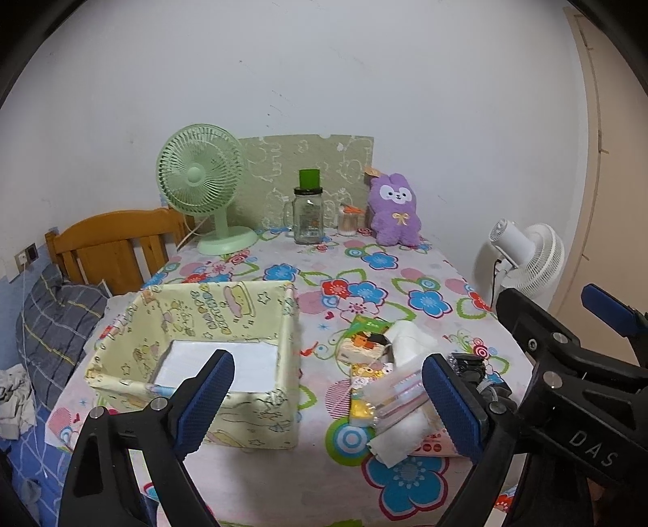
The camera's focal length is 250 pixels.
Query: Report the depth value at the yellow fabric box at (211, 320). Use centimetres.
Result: Approximately 28.5 centimetres.
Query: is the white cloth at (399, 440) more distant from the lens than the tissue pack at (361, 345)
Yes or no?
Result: No.
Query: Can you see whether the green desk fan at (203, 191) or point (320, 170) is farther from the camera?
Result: Point (320, 170) is the farther one.
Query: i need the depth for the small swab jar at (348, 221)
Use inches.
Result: I'd say 26.1 inches.
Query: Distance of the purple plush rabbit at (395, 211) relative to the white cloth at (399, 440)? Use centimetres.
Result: 54.6 centimetres
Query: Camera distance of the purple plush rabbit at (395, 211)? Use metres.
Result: The camera is 0.607 metres from the purple plush rabbit at (395, 211).
